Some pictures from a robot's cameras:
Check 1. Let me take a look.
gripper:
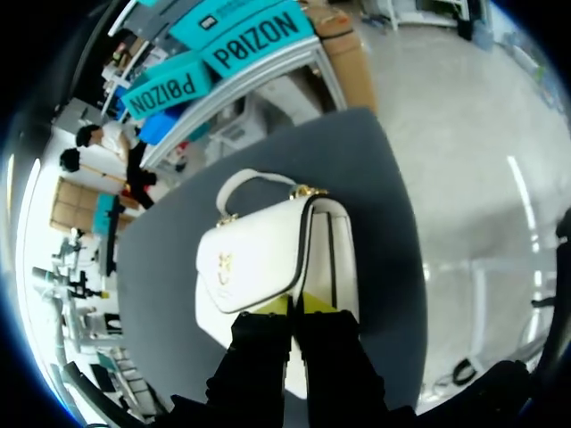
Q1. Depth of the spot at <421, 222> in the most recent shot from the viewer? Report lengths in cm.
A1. About 75.9 centimeters from the camera.

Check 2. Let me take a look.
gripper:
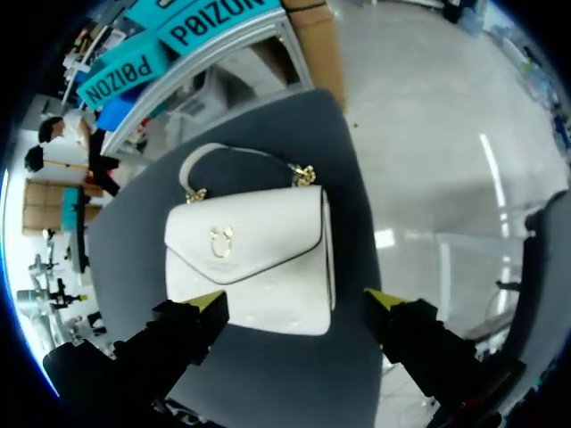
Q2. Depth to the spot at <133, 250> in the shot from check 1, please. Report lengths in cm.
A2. 51.1 centimeters, roughly.

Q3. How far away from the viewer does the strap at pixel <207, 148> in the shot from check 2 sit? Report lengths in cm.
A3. Somewhere near 25.4 centimeters.

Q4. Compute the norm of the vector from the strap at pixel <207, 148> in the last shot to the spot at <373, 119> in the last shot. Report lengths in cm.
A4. approx 93.0 centimeters

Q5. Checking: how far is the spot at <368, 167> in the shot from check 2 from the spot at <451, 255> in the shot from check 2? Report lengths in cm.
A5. My estimate is 63.2 centimeters.

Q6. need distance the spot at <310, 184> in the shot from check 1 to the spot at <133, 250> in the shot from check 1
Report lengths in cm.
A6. Around 69.8 centimeters.

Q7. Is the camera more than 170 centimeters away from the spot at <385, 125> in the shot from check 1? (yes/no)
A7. no

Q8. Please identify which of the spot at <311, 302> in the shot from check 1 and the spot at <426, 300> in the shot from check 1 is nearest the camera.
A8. The spot at <311, 302> in the shot from check 1.

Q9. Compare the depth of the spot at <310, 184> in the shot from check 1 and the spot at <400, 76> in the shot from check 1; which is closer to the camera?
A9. That's the spot at <310, 184> in the shot from check 1.

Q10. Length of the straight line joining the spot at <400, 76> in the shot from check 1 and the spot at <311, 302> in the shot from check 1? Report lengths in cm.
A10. Best guess: 160.2 centimeters.

